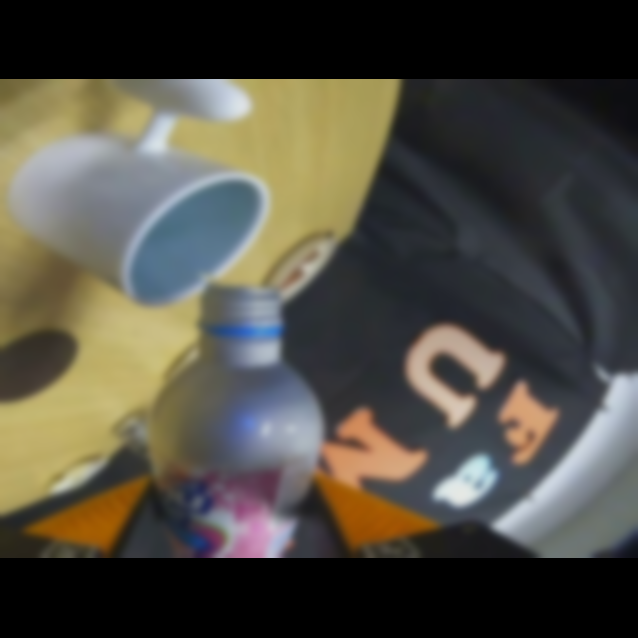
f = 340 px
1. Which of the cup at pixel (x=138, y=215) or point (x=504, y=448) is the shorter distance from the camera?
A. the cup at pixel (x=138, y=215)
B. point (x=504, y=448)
A. the cup at pixel (x=138, y=215)
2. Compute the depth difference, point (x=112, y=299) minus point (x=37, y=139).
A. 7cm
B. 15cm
B. 15cm
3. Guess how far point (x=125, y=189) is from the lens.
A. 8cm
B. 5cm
A. 8cm
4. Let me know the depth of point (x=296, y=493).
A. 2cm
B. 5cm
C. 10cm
C. 10cm
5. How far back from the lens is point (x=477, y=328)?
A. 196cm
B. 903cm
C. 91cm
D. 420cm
C. 91cm
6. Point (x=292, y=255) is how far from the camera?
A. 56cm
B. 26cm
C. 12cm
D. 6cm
A. 56cm
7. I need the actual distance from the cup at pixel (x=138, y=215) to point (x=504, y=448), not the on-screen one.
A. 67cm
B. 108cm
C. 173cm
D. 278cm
B. 108cm
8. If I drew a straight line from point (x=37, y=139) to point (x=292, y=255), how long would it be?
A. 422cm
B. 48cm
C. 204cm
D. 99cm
B. 48cm
